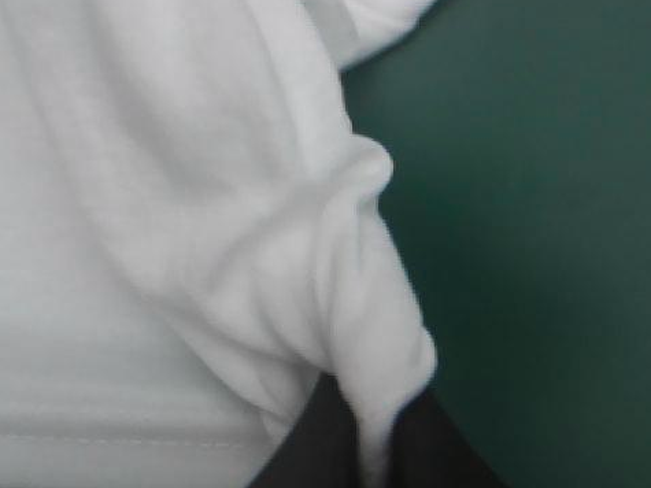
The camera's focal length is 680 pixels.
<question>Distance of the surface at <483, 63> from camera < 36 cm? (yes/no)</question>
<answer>Yes.</answer>
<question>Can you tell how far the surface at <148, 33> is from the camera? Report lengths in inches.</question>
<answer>5.6</answer>
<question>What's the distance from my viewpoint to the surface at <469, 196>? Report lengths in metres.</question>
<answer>0.179</answer>
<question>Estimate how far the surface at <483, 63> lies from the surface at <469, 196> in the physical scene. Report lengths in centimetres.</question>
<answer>3.5</answer>
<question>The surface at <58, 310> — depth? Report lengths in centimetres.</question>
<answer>17.6</answer>
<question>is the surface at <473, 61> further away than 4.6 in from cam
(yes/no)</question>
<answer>Yes.</answer>
